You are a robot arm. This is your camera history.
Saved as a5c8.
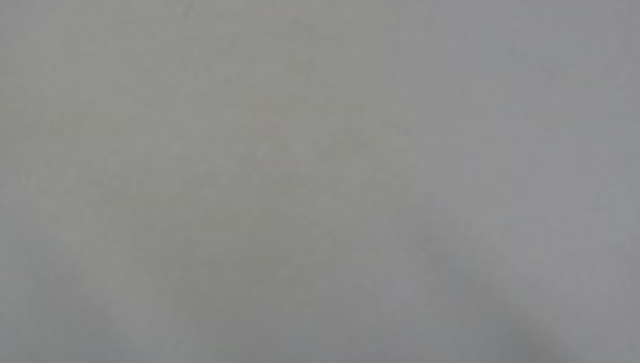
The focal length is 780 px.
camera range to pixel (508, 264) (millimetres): 210
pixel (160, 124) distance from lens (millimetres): 229
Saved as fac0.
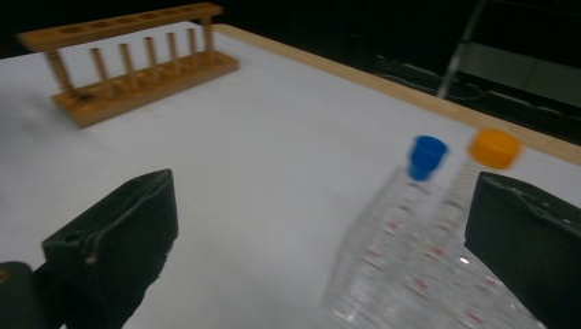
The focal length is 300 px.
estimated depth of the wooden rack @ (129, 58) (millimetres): 340
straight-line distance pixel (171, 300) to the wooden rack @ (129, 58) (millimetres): 279
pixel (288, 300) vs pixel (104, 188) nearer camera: pixel (288, 300)
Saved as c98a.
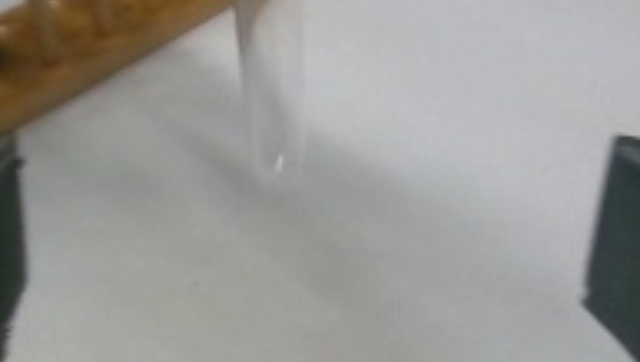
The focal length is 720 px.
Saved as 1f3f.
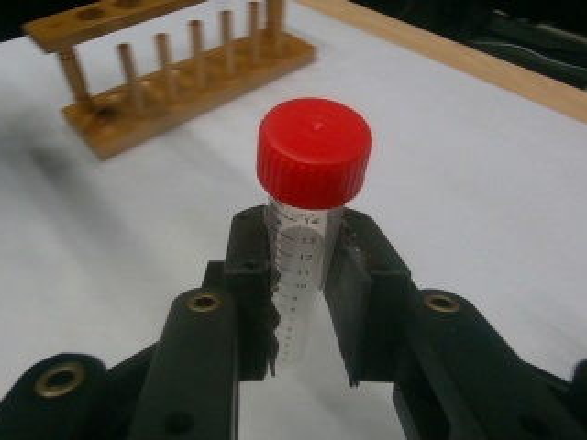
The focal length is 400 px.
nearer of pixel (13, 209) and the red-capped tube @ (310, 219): red-capped tube @ (310, 219)
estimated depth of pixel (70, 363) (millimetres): 57
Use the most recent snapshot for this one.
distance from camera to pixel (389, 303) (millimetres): 77
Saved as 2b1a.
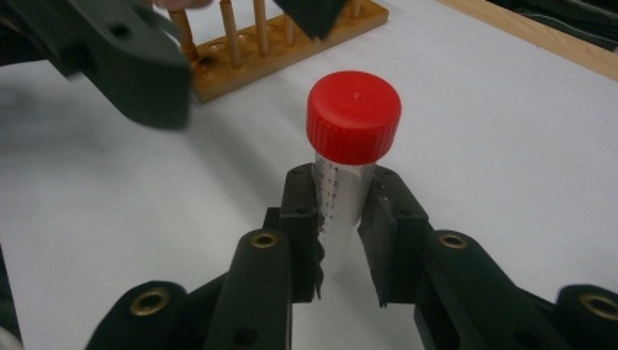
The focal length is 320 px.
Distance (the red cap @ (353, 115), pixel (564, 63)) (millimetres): 383
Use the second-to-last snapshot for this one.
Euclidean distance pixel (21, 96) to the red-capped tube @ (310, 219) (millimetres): 388
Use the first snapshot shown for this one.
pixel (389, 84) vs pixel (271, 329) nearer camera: pixel (271, 329)
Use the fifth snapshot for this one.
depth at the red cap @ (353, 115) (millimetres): 61
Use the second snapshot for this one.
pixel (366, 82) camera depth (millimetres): 507
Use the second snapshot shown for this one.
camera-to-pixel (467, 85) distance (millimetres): 1874
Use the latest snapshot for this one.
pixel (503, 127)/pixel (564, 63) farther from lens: pixel (564, 63)
